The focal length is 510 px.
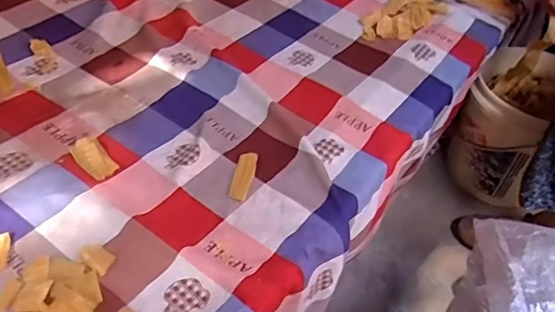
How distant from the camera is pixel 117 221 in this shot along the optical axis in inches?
22.72

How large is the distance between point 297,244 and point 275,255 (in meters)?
0.029

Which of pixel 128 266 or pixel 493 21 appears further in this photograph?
pixel 493 21

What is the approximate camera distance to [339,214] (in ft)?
2.020

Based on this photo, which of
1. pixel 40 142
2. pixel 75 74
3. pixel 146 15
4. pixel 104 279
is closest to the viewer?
pixel 104 279

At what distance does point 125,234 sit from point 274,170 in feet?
0.648

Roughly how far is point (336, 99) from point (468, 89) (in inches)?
13.84

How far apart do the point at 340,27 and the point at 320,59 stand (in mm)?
104

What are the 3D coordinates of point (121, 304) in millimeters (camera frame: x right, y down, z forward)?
(-155, 148, 508)

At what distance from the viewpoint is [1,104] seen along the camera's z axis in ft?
2.278

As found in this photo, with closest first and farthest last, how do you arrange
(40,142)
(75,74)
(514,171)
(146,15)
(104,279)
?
(104,279) → (40,142) → (75,74) → (146,15) → (514,171)

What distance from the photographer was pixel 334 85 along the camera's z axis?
30.63 inches

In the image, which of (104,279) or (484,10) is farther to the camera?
(484,10)

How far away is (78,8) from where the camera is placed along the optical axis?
868 millimetres

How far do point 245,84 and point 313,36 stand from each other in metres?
0.185

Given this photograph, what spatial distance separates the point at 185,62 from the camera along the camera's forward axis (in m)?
0.783

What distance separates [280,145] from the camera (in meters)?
0.678

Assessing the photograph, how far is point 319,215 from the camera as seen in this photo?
611 mm

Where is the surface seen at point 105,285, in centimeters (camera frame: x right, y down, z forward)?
(-17.5, 13.2, 52.1)

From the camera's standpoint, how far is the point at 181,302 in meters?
0.520

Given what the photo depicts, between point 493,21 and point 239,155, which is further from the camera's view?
point 493,21

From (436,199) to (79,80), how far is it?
29.31 inches

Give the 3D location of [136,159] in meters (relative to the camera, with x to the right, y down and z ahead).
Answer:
(-0.178, 0.005, 0.644)
